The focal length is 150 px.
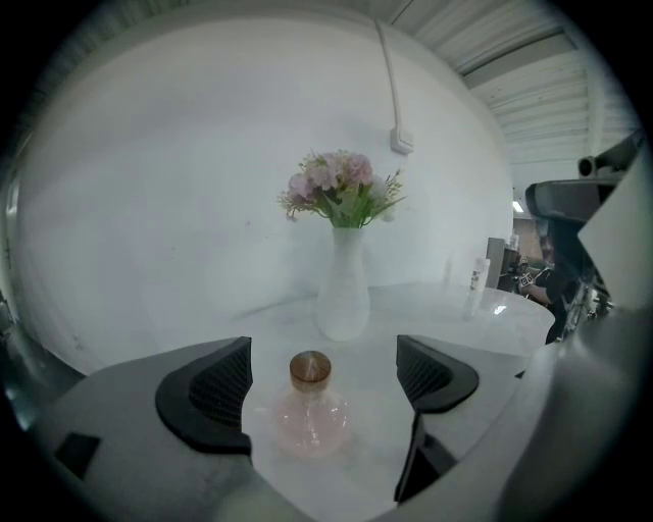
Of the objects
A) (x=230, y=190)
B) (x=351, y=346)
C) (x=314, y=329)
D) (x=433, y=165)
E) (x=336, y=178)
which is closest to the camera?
(x=336, y=178)

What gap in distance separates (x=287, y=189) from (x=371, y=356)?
1.600ft

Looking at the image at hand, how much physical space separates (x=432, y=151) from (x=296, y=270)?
0.829 metres

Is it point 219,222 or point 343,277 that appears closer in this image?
point 343,277

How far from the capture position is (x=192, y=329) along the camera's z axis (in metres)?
0.421

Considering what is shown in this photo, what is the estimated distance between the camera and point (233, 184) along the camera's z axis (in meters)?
0.388

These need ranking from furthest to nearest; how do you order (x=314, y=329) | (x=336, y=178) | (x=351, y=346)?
(x=314, y=329), (x=351, y=346), (x=336, y=178)

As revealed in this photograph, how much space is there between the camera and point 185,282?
39.4 centimetres

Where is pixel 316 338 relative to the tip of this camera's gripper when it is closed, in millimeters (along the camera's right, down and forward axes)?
(-28, 113, 195)

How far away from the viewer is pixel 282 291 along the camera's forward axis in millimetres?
490

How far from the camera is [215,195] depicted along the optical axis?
380 mm

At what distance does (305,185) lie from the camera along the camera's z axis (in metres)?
0.207

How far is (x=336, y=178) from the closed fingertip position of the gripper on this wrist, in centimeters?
16.0

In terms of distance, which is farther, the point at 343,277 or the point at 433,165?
the point at 433,165

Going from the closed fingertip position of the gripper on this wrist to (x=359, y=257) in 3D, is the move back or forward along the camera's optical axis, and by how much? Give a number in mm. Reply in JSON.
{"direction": "forward", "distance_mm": 156}

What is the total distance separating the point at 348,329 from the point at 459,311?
0.495 m

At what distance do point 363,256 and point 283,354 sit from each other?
1.361 feet

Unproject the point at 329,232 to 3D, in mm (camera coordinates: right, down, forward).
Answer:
(9, -92, 499)

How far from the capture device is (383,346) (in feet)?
0.984

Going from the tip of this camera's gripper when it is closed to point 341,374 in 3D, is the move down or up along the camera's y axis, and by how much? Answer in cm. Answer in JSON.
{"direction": "down", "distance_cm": 14.1}

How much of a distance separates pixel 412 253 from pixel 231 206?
27.89 inches

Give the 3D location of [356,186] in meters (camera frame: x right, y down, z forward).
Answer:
(0.037, -0.091, 0.175)

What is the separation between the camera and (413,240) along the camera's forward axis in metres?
0.612

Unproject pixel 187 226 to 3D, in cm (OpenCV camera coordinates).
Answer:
(-42.4, -10.4, 36.9)

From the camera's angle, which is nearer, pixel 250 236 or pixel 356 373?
pixel 356 373

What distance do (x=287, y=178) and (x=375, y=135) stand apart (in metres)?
0.386

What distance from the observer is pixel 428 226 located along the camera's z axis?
0.626 meters
